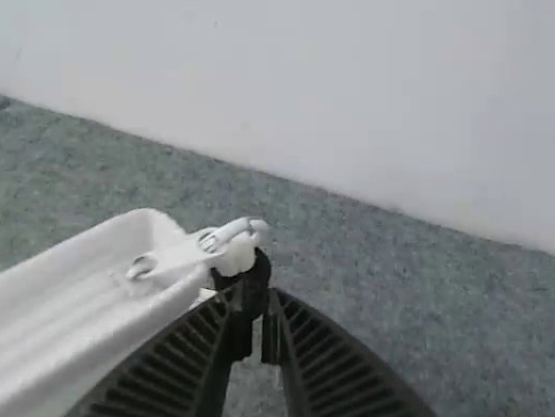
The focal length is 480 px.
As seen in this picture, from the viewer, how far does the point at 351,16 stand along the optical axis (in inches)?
12.89

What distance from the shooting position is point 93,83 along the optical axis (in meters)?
0.44

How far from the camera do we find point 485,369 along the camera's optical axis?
1.056ft

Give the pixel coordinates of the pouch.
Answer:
(50, 316)

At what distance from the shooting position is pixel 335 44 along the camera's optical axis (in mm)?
344

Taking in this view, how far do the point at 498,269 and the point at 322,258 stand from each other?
143 mm

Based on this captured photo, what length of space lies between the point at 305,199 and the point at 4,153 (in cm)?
26.4

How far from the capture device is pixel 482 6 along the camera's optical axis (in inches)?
11.74

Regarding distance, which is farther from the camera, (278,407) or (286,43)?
(286,43)

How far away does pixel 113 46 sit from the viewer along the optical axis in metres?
0.41

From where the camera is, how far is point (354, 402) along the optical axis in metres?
0.09

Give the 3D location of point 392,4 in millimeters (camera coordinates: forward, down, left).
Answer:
(314, -135, -76)

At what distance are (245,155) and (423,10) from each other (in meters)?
0.20

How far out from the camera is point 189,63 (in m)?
0.39

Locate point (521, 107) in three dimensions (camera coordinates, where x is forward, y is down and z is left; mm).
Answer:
(332, -71, -171)

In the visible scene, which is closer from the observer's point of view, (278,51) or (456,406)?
(456,406)

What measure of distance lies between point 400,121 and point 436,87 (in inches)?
1.48

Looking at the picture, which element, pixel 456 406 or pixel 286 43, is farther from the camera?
pixel 286 43
